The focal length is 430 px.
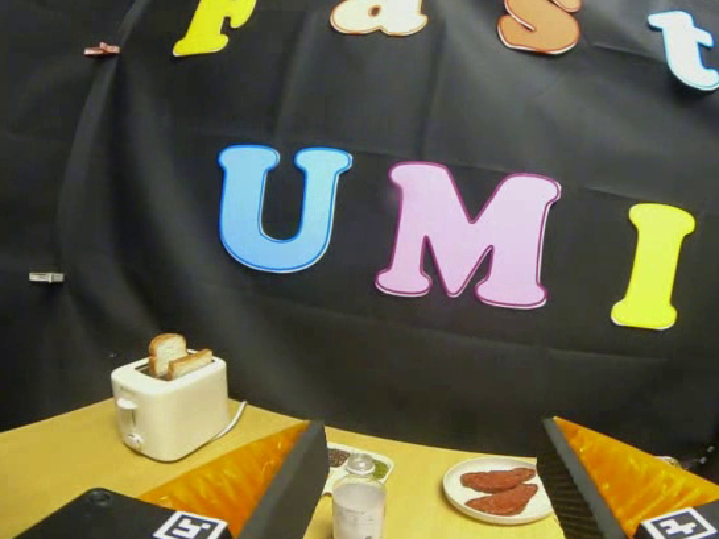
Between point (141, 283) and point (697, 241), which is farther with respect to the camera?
point (141, 283)

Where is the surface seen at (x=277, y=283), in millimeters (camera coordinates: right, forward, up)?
(-179, 932, -37)

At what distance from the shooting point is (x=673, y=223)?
716 mm

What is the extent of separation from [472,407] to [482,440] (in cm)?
9.5

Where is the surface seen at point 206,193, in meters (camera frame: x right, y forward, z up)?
(-0.371, 0.976, 0.201)

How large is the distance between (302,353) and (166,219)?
1.638 feet

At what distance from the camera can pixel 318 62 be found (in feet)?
2.957

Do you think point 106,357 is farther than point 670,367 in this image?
Yes

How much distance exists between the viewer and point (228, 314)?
0.966 metres

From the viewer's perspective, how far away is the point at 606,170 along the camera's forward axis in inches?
29.65

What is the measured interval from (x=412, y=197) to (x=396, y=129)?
171 millimetres

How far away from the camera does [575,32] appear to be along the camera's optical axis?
759mm

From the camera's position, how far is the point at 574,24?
2.490ft

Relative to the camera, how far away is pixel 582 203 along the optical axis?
2.520 ft

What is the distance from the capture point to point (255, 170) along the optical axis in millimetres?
939

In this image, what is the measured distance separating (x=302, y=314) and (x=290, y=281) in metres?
0.084
